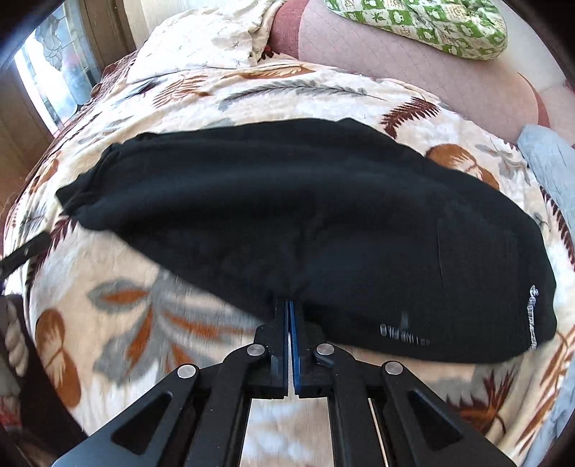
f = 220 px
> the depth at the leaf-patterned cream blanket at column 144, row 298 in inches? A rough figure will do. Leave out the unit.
5
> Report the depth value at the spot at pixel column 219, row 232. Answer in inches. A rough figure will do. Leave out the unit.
6
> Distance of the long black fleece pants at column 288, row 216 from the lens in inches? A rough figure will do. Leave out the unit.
6
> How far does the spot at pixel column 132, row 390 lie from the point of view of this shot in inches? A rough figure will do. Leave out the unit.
4
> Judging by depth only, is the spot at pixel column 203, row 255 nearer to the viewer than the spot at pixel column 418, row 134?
yes
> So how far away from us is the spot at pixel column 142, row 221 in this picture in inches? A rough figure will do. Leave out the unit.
6
